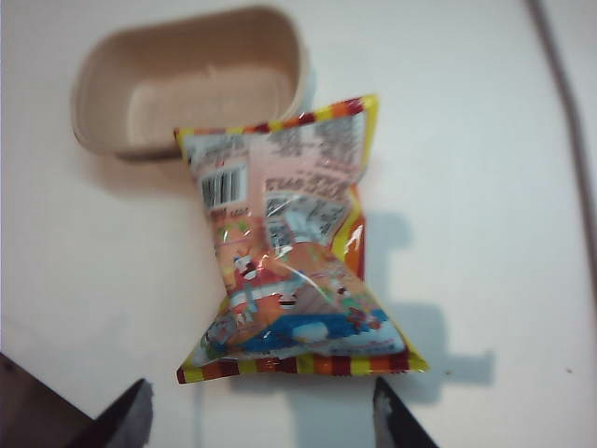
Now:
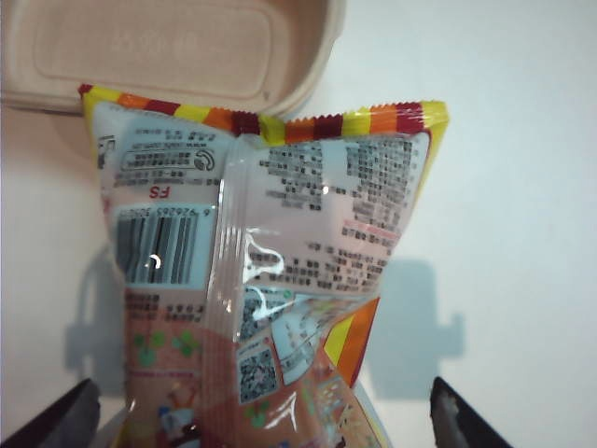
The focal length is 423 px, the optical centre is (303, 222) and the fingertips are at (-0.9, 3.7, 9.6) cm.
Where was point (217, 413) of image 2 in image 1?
[261, 254]
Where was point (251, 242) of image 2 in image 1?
[266, 175]
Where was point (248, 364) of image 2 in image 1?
[273, 229]
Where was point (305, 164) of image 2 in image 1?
[290, 137]
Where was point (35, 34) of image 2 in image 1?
[142, 118]
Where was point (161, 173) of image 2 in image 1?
[219, 156]
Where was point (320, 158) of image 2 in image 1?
[297, 133]
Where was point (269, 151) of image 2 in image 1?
[271, 134]
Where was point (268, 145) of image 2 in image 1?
[271, 133]
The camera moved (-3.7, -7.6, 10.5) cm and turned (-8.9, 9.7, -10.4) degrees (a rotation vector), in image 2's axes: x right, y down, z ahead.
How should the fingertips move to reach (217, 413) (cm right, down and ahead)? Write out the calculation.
Same point in image 1: (261, 254)
Lens distortion: small
With the camera's turn undone = (261, 254) rotated by (8.9, -9.7, 10.4) degrees = (188, 173)
Disparity in y = 173 - 413 = -240 px
Pixels from centre = 173 - 222 = -49 px
Depth = (focal length * move down - pixels from centre * move ahead) / disparity = (423 * (-7.6) - (-49) * 10.5) / (-240) = (-3214.8 - (-514.5)) / (-240) = -2700.3 / (-240) = 11.3 cm
Right of the camera = (x - centre x) * depth / focal length = (217 - 303) * 11.3 / 423 = -2.3 cm
Down from the camera = (y - centre y) * depth / focal length = (413 - 222) * 11.3 / 423 = 5.1 cm
From the fingertips = (right, down, depth) - fingertips = (-2.3, 5.1, 11.3) - (-0.9, 3.7, 9.6) = (-1.4, 1.4, 1.7) cm
Would the fingertips close on that exact spot? no
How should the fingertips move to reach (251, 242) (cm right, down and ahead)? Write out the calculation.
Same point in image 1: (266, 175)
Lens distortion: small
With the camera's turn undone = (266, 175) rotated by (8.9, -9.7, 10.4) degrees = (206, 91)
Disparity in y = 91 - 242 = -151 px
Pixels from centre = 91 - 222 = -131 px
Depth = (focal length * move down - pixels from centre * move ahead) / disparity = (423 * (-7.6) - (-131) * 10.5) / (-151) = (-3214.8 - (-1375.5)) / (-151) = -1839.3 / (-151) = 12.2 cm
Right of the camera = (x - centre x) * depth / focal length = (251 - 303) * 12.2 / 423 = -1.5 cm
Down from the camera = (y - centre y) * depth / focal length = (242 - 222) * 12.2 / 423 = 0.6 cm
From the fingertips = (right, down, depth) - fingertips = (-1.5, 0.6, 12.2) - (-0.9, 3.7, 9.6) = (-0.6, -3.1, 2.6) cm
Would the fingertips close on that exact spot? no
